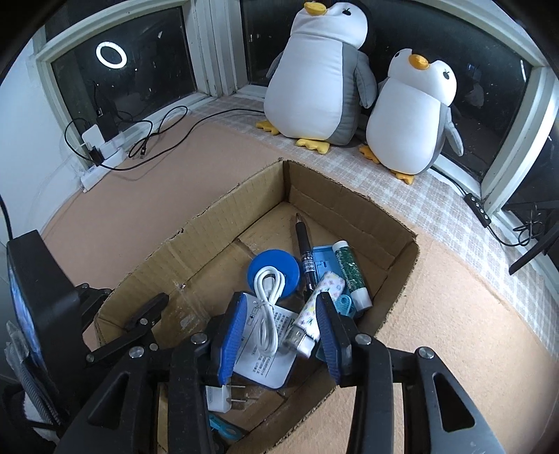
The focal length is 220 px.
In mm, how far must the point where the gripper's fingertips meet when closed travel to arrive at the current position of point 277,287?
43

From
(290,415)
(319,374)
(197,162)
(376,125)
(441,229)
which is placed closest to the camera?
(290,415)

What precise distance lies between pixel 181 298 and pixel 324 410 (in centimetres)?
17.9

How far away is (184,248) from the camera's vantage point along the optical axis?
0.624 ft

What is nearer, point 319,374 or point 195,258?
point 319,374

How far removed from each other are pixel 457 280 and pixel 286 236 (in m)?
0.229

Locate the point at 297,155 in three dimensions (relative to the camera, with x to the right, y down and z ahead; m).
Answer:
(0.026, -0.140, 0.328)

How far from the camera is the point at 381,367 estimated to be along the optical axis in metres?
0.060

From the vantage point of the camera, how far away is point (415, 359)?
6.3 cm

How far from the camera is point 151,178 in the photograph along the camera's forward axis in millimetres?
319

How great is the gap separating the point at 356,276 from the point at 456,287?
0.499ft

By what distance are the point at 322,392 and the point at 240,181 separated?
27.4 cm

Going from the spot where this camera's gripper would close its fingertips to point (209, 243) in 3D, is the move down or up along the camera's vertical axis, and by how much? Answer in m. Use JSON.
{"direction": "up", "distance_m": 0.036}

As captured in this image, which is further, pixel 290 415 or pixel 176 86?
pixel 176 86

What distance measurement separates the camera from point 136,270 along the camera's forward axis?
157 millimetres

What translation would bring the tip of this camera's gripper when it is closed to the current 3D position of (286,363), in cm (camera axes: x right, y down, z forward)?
(0.3, 5.5, 1.7)

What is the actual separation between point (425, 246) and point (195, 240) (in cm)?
27.0

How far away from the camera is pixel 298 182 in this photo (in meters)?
0.238

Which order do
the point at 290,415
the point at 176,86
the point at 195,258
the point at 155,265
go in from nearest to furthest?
the point at 290,415 → the point at 155,265 → the point at 195,258 → the point at 176,86

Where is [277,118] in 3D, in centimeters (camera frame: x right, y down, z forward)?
(-0.6, -21.8, 33.2)

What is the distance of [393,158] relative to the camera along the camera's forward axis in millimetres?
277

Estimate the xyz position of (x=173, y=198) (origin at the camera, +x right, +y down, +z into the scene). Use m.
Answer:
(-0.159, -0.067, 0.288)

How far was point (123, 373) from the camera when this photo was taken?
0.052m

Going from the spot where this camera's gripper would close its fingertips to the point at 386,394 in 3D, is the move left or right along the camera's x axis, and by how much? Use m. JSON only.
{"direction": "right", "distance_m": 0.031}

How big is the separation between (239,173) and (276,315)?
22.2cm

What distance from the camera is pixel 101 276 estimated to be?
0.733 feet

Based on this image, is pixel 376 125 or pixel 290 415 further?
pixel 376 125
